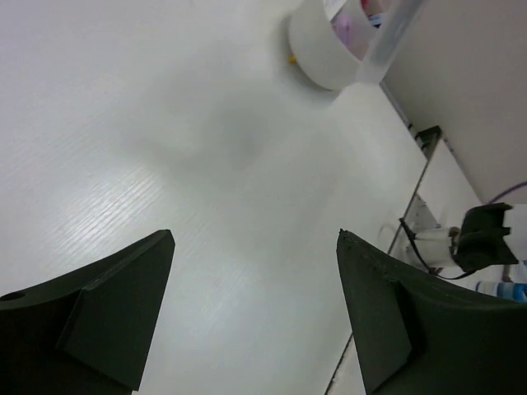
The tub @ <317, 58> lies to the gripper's right.
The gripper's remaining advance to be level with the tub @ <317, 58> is 0.37 metres.
